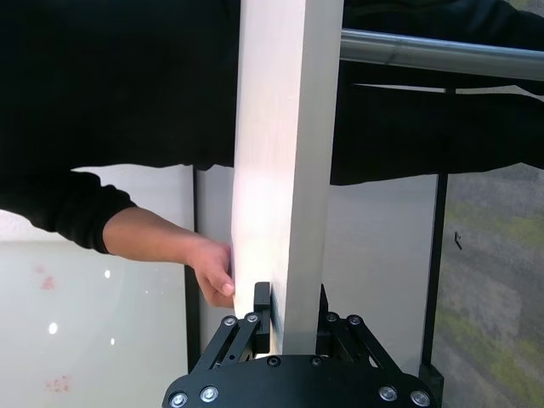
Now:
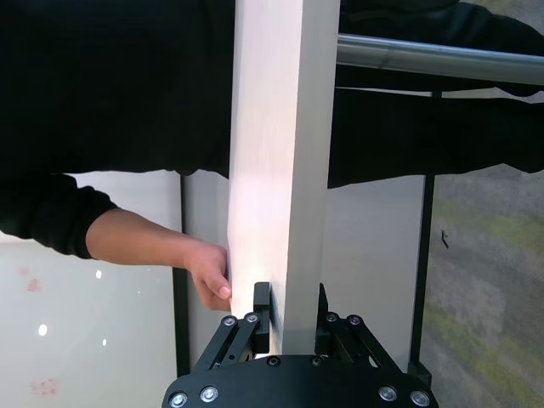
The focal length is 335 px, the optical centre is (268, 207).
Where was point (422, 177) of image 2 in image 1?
[435, 177]
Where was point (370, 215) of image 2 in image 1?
[382, 216]
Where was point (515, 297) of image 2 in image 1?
[532, 299]
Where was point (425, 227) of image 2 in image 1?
[437, 228]
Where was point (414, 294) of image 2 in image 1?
[426, 296]
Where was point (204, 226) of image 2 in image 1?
[216, 226]
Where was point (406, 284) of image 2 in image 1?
[418, 285]
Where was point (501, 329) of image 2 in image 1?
[517, 331]
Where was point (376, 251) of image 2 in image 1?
[387, 252]
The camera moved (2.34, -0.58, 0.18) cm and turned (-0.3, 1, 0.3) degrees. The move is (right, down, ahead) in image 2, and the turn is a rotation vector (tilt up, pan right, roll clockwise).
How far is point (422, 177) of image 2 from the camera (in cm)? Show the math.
Same point in image 1: (435, 177)
Lens distortion: small
Corrected for the turn = (435, 177) rotated by (0.3, -1, -0.3) degrees = (428, 175)
Shift in x = 428 - 422 = 6 px, too small to triangulate
Estimated depth: about 135.6 cm
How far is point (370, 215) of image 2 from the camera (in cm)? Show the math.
Same point in image 1: (382, 216)
Lens distortion: small
Corrected for the turn = (382, 216) rotated by (0.3, -1, -0.3) degrees = (376, 214)
Shift in x = 376 - 370 = 6 px, too small to triangulate
Estimated depth: about 135.4 cm
